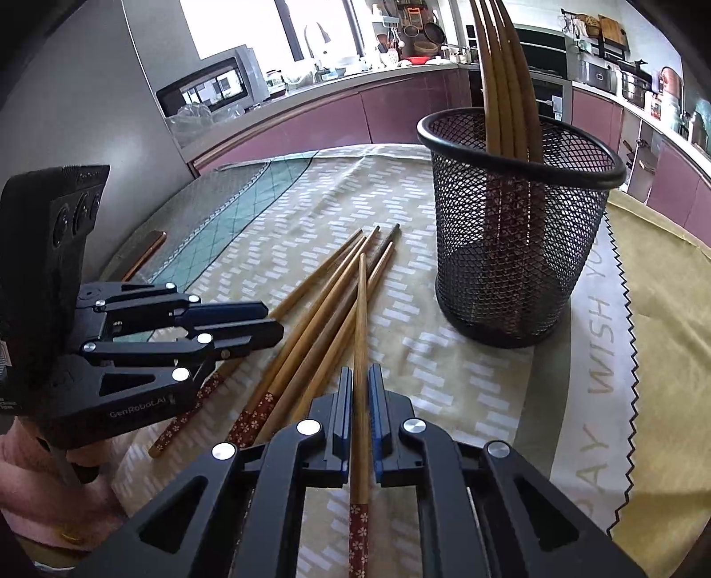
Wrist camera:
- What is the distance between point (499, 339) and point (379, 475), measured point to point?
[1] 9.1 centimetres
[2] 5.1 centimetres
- 1
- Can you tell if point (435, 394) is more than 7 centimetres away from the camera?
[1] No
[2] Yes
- 2
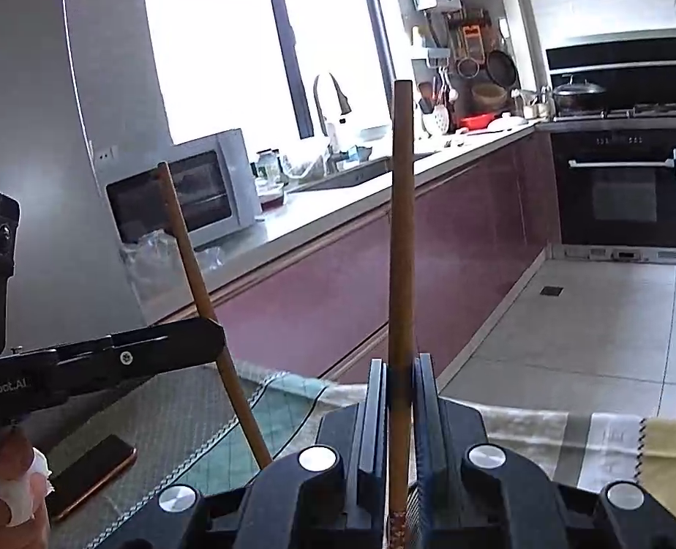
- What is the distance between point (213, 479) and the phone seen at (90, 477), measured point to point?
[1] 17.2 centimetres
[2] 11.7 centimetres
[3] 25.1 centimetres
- 1
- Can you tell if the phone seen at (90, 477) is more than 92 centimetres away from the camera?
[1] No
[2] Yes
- 1
